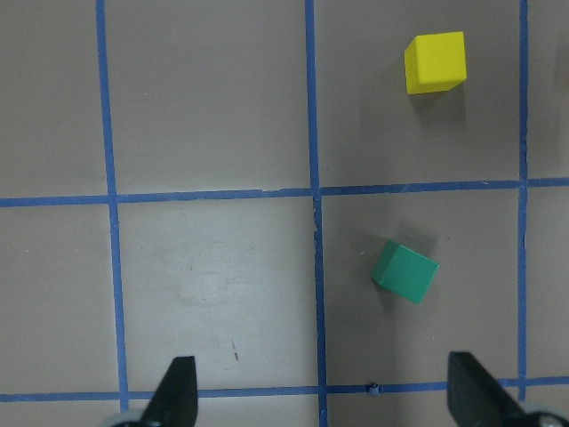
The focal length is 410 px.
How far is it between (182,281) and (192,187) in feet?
0.368

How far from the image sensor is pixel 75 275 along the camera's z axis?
48.7 cm

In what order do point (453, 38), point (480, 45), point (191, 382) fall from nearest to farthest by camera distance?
point (191, 382), point (453, 38), point (480, 45)

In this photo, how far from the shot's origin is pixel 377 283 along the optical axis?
443 millimetres

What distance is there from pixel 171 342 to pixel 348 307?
217mm

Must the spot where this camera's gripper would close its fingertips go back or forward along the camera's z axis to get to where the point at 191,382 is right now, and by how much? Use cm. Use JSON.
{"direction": "back", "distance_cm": 2.1}

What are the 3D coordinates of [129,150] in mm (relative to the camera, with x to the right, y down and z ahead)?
(-185, -72, 477)

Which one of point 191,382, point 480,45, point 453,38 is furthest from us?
point 480,45

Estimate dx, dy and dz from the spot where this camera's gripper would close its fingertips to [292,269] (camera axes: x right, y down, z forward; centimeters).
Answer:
(-0.8, 0.8, 32.6)

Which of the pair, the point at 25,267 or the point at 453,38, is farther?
the point at 25,267

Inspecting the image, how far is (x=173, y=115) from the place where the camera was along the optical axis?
47.4cm

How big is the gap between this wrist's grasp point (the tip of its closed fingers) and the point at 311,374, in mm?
362

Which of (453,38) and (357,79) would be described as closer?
(453,38)

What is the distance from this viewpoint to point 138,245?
0.485m

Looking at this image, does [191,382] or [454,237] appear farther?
[454,237]

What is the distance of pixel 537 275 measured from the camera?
0.489m

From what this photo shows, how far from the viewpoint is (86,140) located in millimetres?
476

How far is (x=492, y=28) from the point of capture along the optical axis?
18.46 inches

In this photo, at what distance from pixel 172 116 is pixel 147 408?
40.8cm

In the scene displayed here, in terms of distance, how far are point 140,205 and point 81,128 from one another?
0.110 m

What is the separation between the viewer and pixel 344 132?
476mm

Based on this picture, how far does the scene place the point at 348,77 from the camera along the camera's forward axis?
18.58 inches

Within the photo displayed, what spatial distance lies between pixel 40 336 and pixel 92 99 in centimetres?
28.9

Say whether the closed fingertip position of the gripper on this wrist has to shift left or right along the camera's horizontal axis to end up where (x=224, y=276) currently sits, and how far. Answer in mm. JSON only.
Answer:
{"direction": "left", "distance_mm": 88}

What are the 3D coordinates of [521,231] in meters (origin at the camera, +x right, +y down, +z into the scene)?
(0.275, 0.023, 0.485)

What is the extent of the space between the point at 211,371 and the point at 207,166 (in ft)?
0.804

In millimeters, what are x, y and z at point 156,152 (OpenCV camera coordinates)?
(-153, -70, 477)
